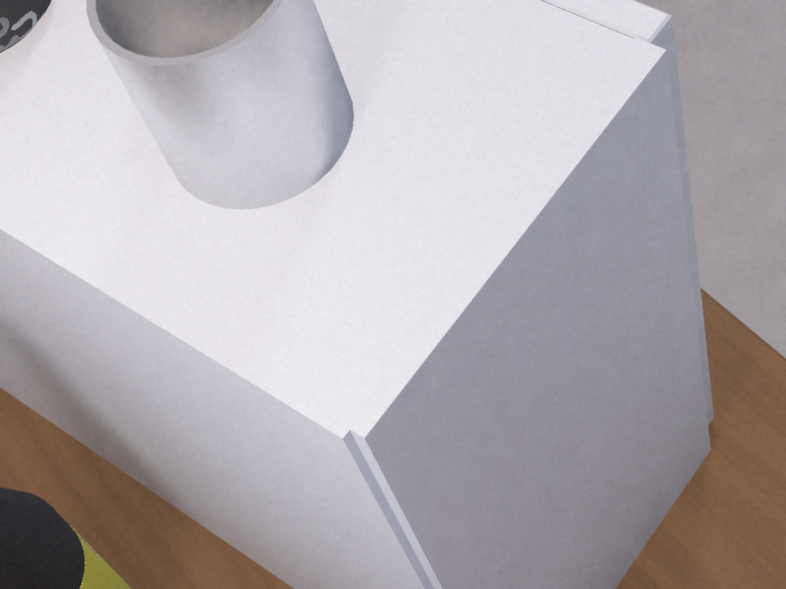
Weighing the spot at pixel (319,575) against the spot at pixel (775,1) for camera distance, the nearer is the spot at pixel (319,575).
The camera is separated from the spot at pixel (427,391) by 49.1 cm.
The camera sees the spot at pixel (718,562) at a depth of 74.2 cm.
The spot at pixel (98,442) is at a depth of 80.9 cm.
